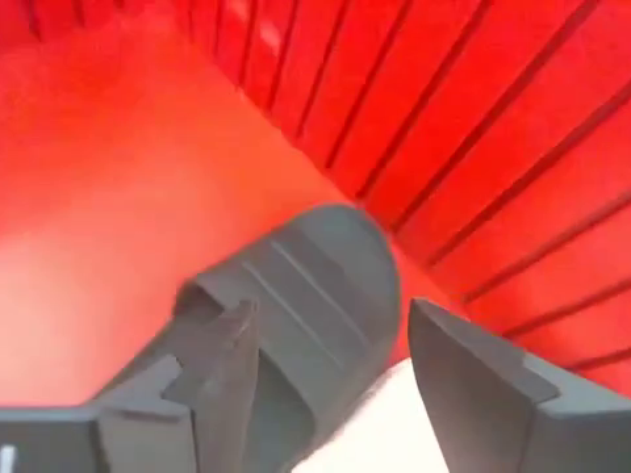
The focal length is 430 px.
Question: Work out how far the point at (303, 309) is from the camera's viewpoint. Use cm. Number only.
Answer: 19.7

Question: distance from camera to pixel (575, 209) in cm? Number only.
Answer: 18.8

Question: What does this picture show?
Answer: It shows grey gripper fingers by a curved, grooved dark grey object and something white, against a red, ribbed background.

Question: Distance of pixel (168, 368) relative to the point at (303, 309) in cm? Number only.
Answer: 13.2

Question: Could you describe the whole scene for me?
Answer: The view is filled by a bright red surface that looks like the inside of a bin, with a ribbed wall running across the upper right. A dark grey, curved object with grooves across it lies near the bottom, with something white partly visible beside it. Two grey gripper fingers reach in from the lower edge, and the picture is somewhat blurry.

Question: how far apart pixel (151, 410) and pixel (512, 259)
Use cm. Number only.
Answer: 21.0

